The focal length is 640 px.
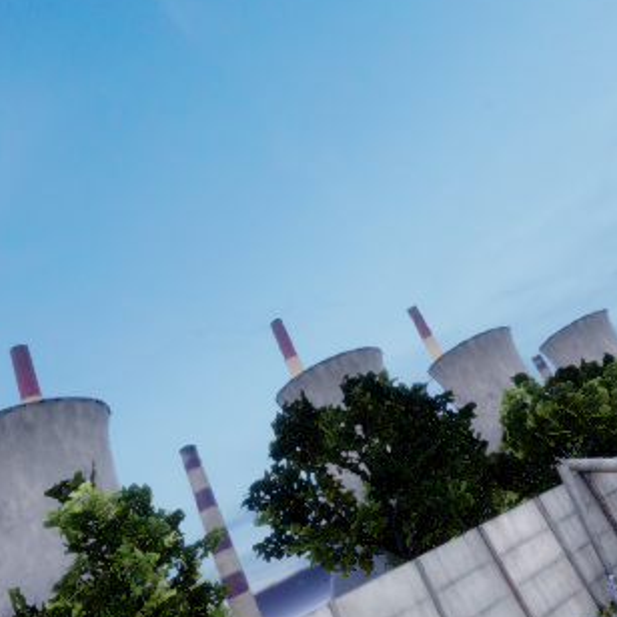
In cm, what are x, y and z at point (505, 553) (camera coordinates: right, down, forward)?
(574, 709, 1831)

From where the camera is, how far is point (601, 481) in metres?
22.0

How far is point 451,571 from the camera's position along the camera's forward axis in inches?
673

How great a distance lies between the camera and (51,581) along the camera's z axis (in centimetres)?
8090

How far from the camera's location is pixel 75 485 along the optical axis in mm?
15697

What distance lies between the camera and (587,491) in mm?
21592

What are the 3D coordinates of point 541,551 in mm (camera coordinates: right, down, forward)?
(7077, 7343, 19042)

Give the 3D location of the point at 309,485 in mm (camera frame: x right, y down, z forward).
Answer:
(112, 5396, 19588)

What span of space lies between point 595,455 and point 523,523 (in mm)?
8968

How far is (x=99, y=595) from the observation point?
14154 millimetres

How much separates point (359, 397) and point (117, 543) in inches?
347

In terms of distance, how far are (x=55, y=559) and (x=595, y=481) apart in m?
77.7

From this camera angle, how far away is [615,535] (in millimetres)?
21020

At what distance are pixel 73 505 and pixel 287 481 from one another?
6471 millimetres

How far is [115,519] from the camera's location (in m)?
14.9

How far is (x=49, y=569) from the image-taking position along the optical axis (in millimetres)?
81785

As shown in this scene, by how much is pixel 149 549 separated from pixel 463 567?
8.28m

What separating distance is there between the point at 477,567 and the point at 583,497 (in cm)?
601
